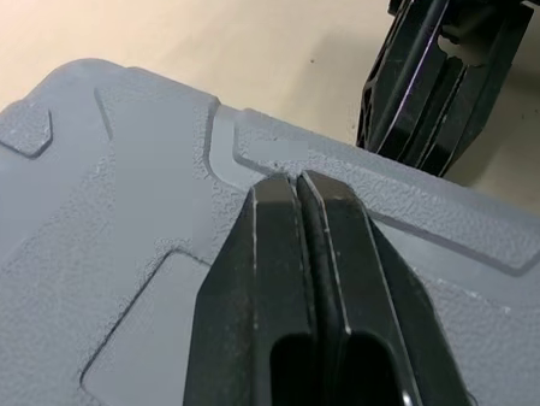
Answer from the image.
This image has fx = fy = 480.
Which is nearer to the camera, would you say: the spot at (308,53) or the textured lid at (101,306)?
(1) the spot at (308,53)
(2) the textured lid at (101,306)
2
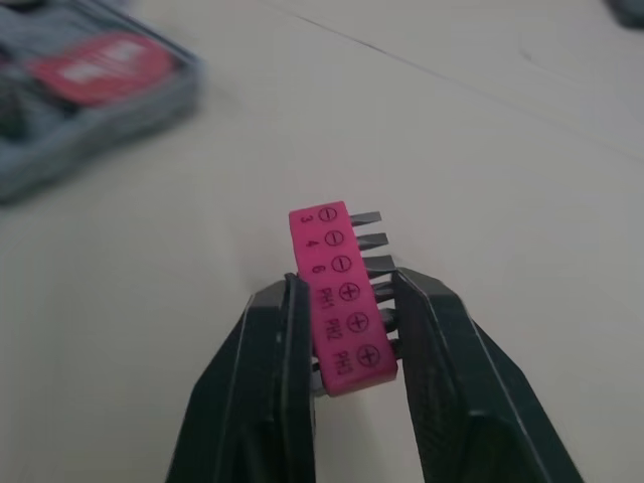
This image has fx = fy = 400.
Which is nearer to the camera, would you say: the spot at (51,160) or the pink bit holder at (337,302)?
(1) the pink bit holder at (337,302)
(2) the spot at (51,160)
1
